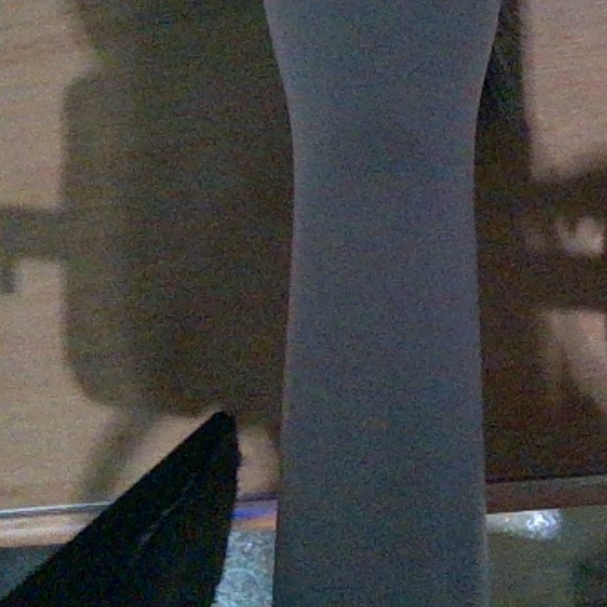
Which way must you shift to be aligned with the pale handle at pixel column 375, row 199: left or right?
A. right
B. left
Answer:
B
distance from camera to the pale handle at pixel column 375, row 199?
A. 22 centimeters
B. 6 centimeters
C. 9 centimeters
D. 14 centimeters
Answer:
C
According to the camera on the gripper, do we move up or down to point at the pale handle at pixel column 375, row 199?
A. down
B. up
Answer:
B
